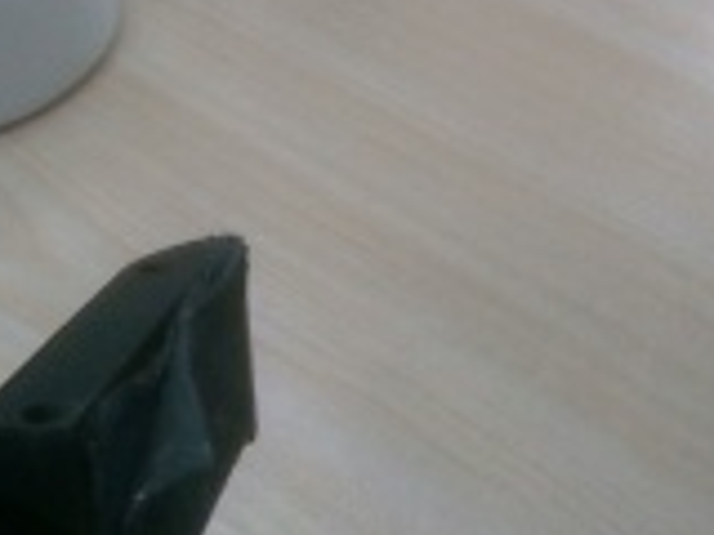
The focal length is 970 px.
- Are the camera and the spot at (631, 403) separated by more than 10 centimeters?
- Yes
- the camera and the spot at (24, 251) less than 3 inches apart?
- No
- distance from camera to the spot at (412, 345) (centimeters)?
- 17.6 centimeters
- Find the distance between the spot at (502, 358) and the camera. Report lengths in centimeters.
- 17.4 centimeters
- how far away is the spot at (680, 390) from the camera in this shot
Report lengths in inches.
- 6.7 inches
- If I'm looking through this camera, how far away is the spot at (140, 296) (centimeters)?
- 8.7 centimeters
